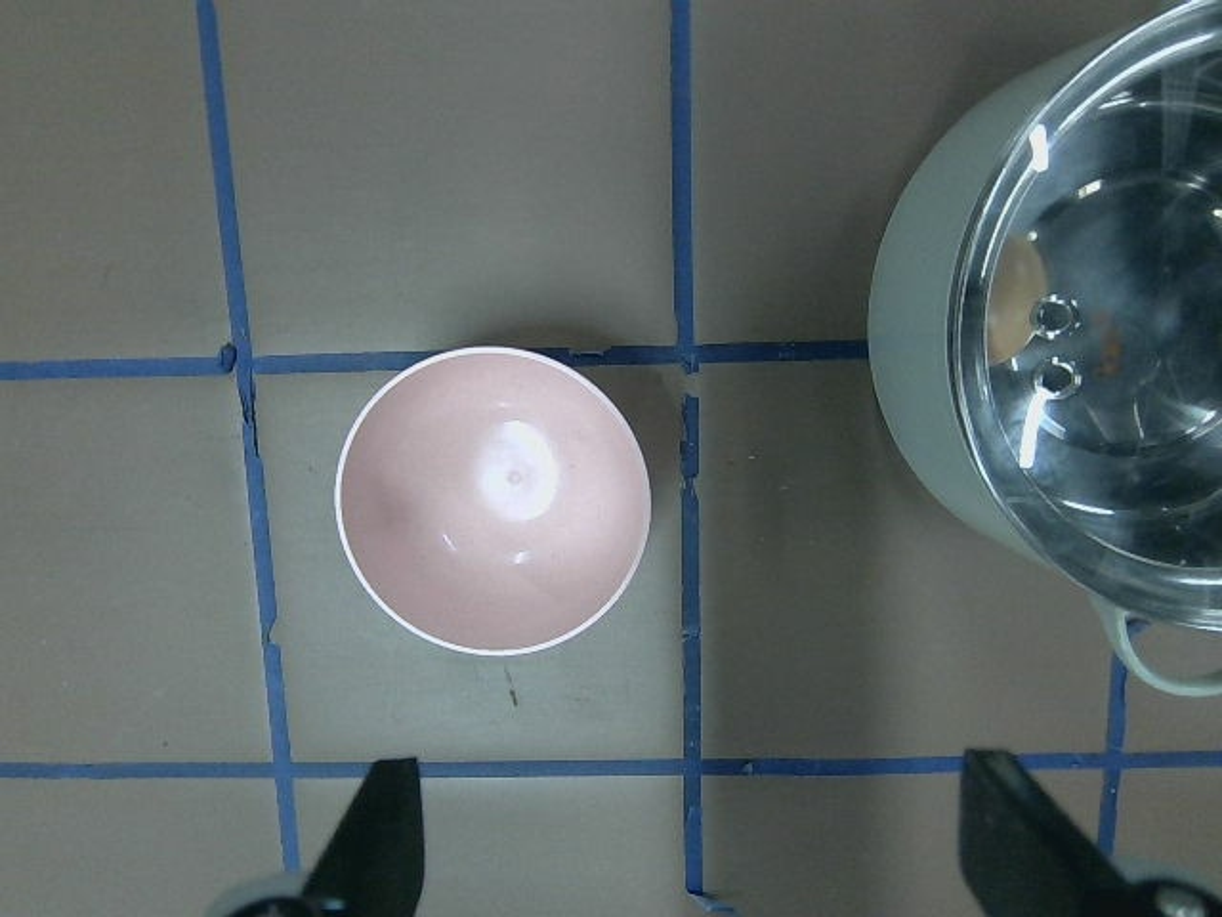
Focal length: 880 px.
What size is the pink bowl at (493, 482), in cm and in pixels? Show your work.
True size ≈ 14.8 cm
Opposite edges: (337, 501), (650, 501)
Apparent size = 650 - 337 = 313 px
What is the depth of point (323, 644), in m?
0.501
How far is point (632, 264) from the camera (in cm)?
45.8
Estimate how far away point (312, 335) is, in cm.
47.0
